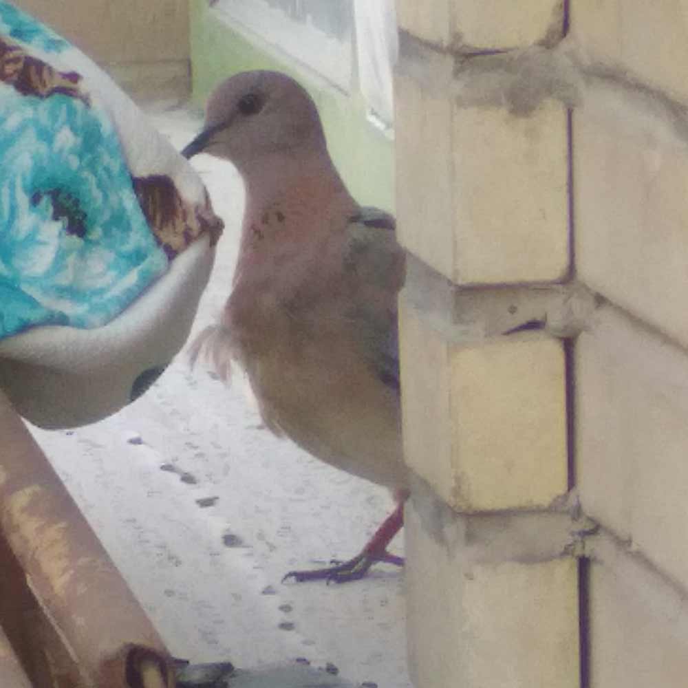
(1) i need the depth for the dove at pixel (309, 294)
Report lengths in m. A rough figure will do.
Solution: 0.86 m.
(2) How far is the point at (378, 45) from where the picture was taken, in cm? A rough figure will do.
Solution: 119 cm.
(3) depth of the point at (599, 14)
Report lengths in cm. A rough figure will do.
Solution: 62 cm.
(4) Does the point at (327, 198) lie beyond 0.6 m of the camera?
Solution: Yes.
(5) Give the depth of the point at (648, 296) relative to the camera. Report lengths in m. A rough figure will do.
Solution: 0.60 m.
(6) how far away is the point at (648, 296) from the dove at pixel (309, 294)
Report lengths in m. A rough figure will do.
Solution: 0.26 m.
